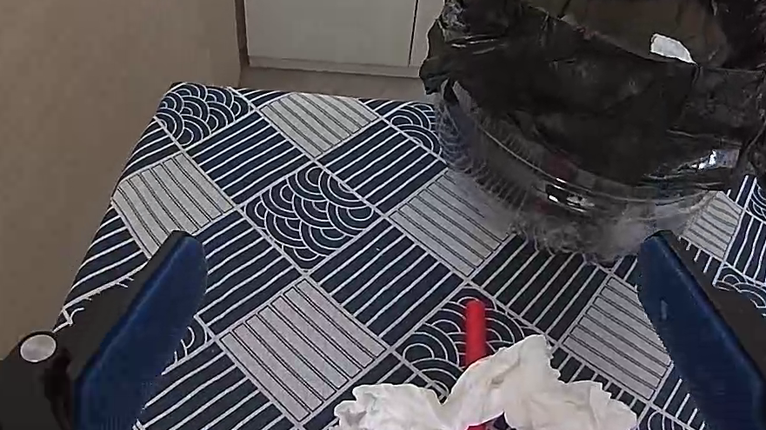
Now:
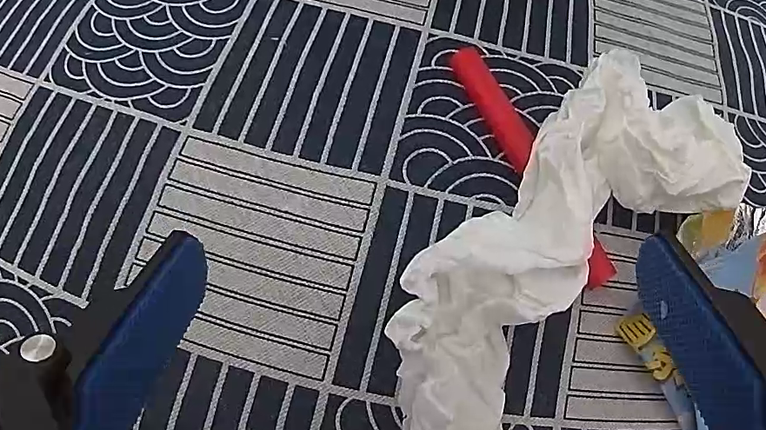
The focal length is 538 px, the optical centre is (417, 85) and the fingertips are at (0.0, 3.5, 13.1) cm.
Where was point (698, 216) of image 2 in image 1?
out of view
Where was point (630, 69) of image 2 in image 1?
[537, 350]
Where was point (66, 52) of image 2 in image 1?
[259, 199]
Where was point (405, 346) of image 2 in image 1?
[337, 419]
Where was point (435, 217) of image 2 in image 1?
[406, 380]
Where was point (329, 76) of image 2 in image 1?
[396, 283]
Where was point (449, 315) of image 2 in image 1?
[370, 419]
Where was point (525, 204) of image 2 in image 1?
[451, 394]
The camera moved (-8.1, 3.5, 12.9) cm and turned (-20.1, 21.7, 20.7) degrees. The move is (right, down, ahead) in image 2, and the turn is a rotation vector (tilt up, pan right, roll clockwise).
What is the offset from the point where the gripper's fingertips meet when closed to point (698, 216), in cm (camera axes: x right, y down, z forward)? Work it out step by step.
Match in image 1: out of view, so can't triangulate
Depth ≈ 17.4 cm
Right of the camera ≈ 10.3 cm
Down from the camera ≈ 4.8 cm
From the fingertips = (right, down, depth) - fingertips = (10.3, 4.8, 17.4) - (0.0, 3.5, 13.1) = (10.3, 1.3, 4.3) cm
Between the fingers? no
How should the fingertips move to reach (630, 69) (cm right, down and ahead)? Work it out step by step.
Match in image 1: (537, 350)
Lens distortion: too large to triangulate
Depth ≈ 17.5 cm
Right of the camera ≈ 7.3 cm
Down from the camera ≈ -0.6 cm
From the fingertips = (right, down, depth) - fingertips = (7.3, -0.6, 17.5) - (0.0, 3.5, 13.1) = (7.3, -4.1, 4.4) cm
Between the fingers? no
